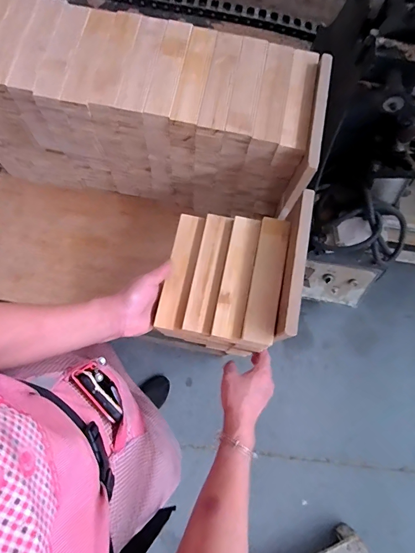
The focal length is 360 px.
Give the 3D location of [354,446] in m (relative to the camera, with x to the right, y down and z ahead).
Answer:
(0.524, 0.607, 1.268)

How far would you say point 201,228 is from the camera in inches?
22.01

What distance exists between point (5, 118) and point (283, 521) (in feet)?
4.62

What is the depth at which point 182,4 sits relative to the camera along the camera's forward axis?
4.717 feet

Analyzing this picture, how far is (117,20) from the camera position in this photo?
0.58 metres

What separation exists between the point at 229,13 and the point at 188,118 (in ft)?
4.01

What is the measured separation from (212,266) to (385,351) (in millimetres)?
1103

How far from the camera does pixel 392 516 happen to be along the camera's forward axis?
119.8 cm

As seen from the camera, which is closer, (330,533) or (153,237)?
(153,237)

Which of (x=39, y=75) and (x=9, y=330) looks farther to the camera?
(x=39, y=75)

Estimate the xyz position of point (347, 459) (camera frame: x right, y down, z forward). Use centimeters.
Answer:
(49.3, 64.8, 125.5)

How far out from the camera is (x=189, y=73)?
22.06 inches

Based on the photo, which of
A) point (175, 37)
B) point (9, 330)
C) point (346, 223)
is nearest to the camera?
point (9, 330)

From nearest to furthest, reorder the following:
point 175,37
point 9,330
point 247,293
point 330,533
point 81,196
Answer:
point 9,330 → point 247,293 → point 175,37 → point 81,196 → point 330,533

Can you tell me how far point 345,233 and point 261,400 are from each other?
2.420ft

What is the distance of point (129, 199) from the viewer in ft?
2.65

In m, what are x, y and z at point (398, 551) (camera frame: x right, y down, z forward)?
(0.618, 0.891, 1.153)

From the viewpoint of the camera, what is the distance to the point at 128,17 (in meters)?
0.58

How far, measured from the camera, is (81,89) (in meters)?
0.55

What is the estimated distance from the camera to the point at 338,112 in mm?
919

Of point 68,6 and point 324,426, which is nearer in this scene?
point 68,6

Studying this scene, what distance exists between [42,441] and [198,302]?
1.003 feet

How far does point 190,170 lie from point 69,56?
0.26m
